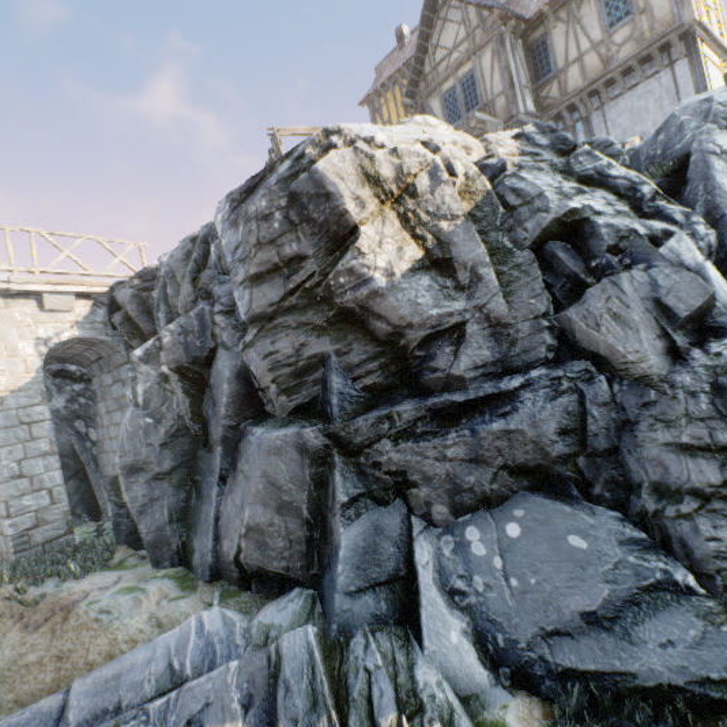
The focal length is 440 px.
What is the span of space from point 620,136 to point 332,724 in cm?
1699

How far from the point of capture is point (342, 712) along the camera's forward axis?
4.26m

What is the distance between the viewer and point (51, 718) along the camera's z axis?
5.01 m

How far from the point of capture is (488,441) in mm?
5837

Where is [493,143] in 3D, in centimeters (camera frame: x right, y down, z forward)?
(225, -380, 760)

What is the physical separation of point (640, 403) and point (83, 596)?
29.7 ft

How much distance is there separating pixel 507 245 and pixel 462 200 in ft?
3.34

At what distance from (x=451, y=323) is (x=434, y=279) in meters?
0.70

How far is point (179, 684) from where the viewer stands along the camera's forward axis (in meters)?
5.10

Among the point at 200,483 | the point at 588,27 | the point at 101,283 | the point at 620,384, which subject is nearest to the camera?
the point at 620,384

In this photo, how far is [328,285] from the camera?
6.75 m

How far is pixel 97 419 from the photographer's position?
1310cm

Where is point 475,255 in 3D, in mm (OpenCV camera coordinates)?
(1631, -1566, 6337)

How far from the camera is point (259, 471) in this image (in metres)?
6.71

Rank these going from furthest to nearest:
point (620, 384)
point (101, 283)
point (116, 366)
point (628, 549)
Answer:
point (116, 366), point (101, 283), point (620, 384), point (628, 549)

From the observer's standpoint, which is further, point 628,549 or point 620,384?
point 620,384

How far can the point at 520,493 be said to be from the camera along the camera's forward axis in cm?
578

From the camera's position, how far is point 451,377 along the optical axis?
20.5 ft

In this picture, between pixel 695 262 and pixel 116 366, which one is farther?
pixel 116 366

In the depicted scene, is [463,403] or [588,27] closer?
[463,403]

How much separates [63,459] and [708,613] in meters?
15.4

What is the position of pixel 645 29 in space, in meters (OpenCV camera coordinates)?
(8.16, -9.64, 12.70)

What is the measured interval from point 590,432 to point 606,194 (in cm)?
372
